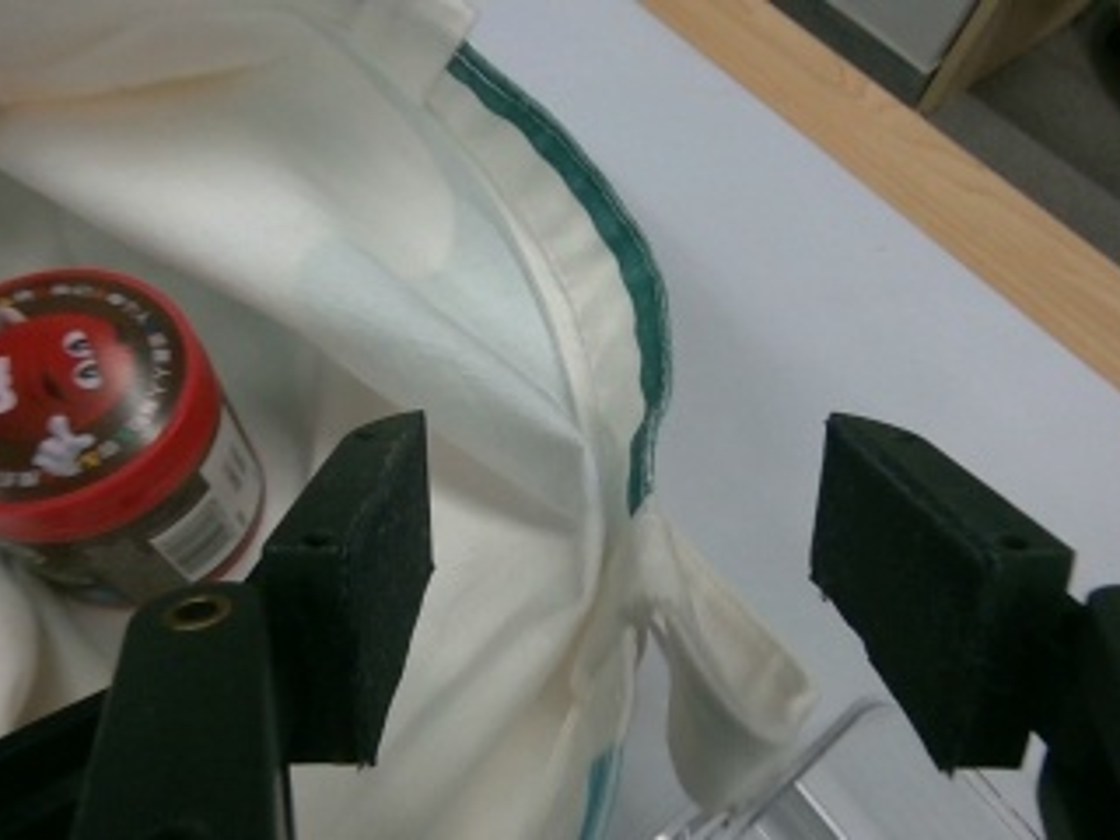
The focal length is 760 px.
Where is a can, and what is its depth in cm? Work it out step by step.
Location: (61, 428)
Edges: (10, 551), (169, 304)
Size in the image = √((169 − 10)² + (551 − 304)²) = 294 px
Physical size ≈ 6.5 cm
Distance = focal length × physical size ÷ size in the image = 760 × 6.5 ÷ 294 = 16.8 cm
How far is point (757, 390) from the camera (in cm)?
27.8
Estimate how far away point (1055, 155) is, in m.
1.30
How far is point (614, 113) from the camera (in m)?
0.34
